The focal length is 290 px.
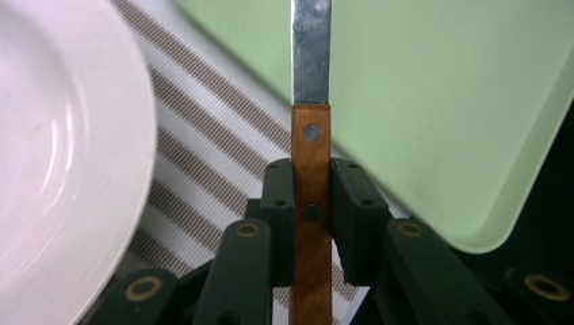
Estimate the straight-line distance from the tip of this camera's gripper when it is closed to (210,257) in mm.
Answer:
74

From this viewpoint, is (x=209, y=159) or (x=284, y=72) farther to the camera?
(x=284, y=72)

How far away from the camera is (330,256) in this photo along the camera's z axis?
0.097 m

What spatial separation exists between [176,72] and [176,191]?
0.068 m

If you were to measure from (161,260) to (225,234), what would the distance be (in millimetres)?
98

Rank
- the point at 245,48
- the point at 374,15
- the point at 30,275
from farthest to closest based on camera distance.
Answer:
the point at 374,15, the point at 245,48, the point at 30,275

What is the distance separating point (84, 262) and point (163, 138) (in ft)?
0.222

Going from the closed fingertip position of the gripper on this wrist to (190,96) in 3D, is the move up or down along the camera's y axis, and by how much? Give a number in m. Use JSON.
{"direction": "up", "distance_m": 0.045}

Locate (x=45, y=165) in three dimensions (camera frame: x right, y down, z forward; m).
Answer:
(-0.118, 0.002, 0.142)

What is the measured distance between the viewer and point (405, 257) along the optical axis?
0.059 metres

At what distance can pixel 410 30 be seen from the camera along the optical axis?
22.6 centimetres

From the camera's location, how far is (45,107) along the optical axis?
0.476 feet

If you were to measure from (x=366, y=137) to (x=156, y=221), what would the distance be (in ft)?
0.432

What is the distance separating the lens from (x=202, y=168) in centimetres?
16.0

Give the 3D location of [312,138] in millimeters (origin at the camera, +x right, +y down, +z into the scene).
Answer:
(8, -8, 95)

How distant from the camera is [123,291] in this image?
0.176 feet

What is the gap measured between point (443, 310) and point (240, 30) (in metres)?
0.190

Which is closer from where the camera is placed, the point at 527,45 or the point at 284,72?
the point at 284,72

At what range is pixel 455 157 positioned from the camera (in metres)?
0.203

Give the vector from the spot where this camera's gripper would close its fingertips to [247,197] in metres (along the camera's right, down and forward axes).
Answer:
(-0.032, 0.011, 0.049)

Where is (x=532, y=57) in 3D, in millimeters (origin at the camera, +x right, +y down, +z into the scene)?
(209, -90, 248)

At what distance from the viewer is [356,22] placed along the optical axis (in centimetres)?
21.5

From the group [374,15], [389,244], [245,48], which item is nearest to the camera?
[389,244]

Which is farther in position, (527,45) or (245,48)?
(527,45)

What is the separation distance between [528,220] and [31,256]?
29.9 centimetres

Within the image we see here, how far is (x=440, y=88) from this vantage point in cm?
21.6

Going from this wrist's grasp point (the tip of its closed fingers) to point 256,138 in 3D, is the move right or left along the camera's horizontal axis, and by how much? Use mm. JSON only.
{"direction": "left", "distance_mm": 27}
